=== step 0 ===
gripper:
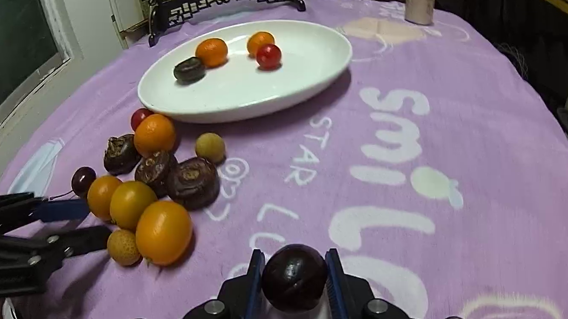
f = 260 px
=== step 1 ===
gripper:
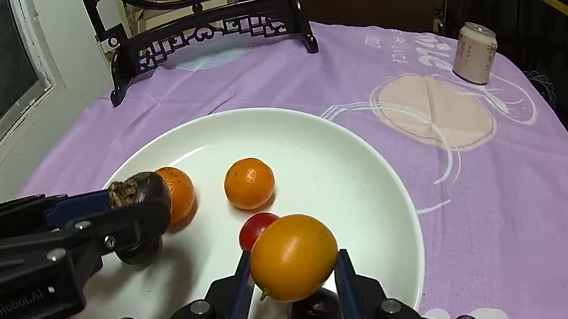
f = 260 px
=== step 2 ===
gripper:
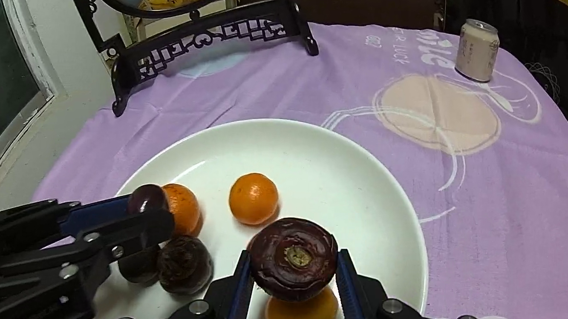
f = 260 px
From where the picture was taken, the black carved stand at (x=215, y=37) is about sixteen inches away.
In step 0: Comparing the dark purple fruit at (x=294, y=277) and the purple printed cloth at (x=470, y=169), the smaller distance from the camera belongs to the dark purple fruit.
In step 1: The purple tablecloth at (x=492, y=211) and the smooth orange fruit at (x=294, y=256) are seven inches apart.
